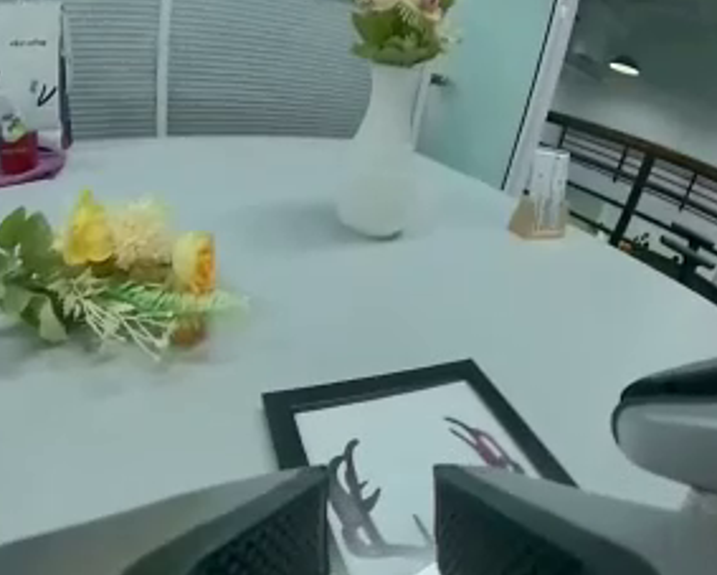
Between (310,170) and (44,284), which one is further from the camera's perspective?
(310,170)

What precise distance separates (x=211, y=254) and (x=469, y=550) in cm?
23.8

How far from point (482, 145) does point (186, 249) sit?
8.220ft

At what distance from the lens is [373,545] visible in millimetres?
157

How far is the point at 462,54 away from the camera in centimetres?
221.4

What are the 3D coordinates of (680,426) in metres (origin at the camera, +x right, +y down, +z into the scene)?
(0.109, 0.049, 0.102)

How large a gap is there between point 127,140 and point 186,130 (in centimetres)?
55.1

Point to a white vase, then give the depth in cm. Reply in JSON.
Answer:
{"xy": [383, 170], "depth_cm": 43.0}

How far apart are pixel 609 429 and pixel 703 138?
5.808 metres

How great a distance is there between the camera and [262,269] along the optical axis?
1.221 feet

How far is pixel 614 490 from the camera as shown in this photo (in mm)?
194

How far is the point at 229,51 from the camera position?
1184 millimetres

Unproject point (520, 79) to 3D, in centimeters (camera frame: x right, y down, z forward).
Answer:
(99.5, -129.4, 205.9)

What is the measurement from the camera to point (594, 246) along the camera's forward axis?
1.935ft

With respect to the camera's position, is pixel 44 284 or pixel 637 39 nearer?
pixel 44 284

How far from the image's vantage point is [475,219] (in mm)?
604

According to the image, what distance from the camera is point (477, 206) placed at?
2.193ft
